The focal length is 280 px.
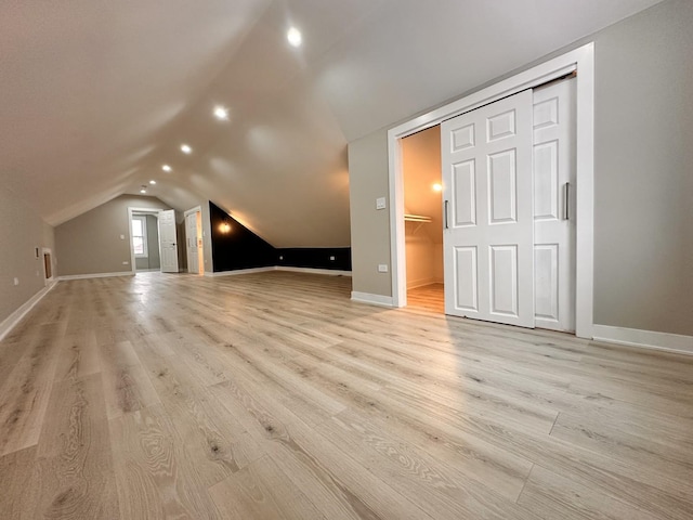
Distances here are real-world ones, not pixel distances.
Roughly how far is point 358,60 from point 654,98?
2.20 m

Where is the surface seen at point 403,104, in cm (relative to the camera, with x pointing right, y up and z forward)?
(58, 160, 290)

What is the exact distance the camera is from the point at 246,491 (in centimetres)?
84

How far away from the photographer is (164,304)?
12.7 ft

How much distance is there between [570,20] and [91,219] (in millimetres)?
11169

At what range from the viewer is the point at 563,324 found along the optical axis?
86.0 inches

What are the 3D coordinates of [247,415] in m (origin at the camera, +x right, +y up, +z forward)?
(-0.44, -0.68, 1.24)

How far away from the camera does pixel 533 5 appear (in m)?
1.87

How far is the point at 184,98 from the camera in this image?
3539 millimetres

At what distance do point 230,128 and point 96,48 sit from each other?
2.62 metres

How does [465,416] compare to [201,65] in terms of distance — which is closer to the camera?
[465,416]

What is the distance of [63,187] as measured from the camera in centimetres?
454

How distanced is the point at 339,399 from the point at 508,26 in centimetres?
270

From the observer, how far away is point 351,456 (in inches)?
38.4

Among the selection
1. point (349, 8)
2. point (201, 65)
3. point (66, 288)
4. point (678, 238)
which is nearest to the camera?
point (678, 238)

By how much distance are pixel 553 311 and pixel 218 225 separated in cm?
765

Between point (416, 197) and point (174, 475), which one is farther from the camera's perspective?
point (416, 197)

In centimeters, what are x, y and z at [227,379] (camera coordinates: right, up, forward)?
(-67, -67, 158)

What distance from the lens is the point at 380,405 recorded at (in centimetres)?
129

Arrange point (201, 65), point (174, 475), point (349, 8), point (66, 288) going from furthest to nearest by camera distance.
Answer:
point (66, 288) > point (201, 65) > point (349, 8) > point (174, 475)

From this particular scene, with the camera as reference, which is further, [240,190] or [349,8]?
[240,190]

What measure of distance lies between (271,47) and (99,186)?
17.2 ft

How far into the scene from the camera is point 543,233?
2.25 m
